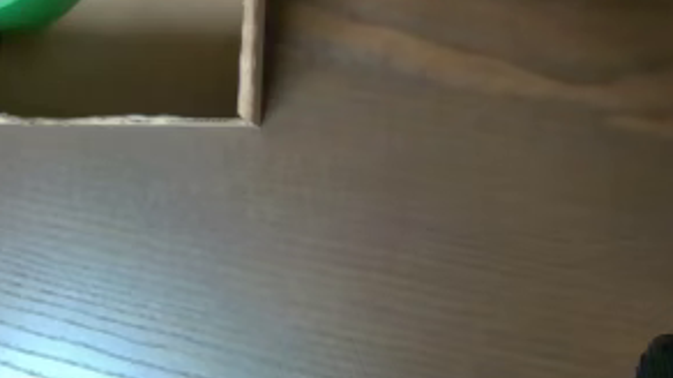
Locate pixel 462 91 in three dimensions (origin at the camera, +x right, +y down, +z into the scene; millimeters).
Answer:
(56, -45, 341)

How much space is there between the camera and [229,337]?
0.34 meters

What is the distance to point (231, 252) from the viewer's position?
0.34 m

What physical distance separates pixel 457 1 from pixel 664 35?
3.76 inches

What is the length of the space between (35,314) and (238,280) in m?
0.09

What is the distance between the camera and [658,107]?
349 millimetres

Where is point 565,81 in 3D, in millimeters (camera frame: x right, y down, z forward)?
(103, -49, 345)

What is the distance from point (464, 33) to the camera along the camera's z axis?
0.34 metres

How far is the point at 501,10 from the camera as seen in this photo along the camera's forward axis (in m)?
0.34

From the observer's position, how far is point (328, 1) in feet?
1.10

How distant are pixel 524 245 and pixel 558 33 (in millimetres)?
97

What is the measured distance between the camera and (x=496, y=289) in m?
0.35

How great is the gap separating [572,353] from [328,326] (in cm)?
11.0

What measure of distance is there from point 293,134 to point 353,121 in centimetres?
2.8

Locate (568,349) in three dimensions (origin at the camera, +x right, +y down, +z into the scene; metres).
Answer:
(0.103, 0.071, 0.352)

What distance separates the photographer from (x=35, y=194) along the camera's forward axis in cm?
32.9

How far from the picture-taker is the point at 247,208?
0.34 meters

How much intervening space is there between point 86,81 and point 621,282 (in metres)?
0.26
